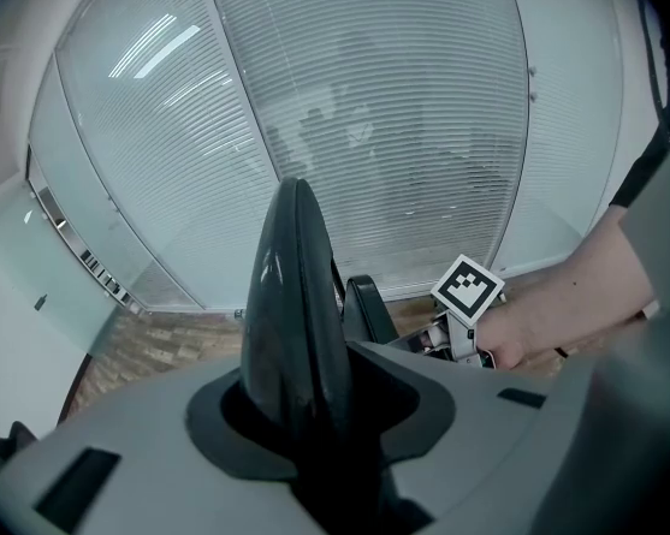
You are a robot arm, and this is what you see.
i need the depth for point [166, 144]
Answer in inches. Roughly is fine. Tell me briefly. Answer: The camera sees point [166, 144] at a depth of 20 inches.
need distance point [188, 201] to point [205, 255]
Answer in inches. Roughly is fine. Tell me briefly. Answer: Measured in 3D, the distance from point [188, 201] to point [205, 255] is 14 inches.
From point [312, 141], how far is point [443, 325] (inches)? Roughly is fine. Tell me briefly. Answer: The actual distance between point [312, 141] and point [443, 325] is close to 27 inches.
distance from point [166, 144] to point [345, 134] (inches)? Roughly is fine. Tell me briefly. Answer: Point [345, 134] lies at a distance from point [166, 144] of about 30 inches.
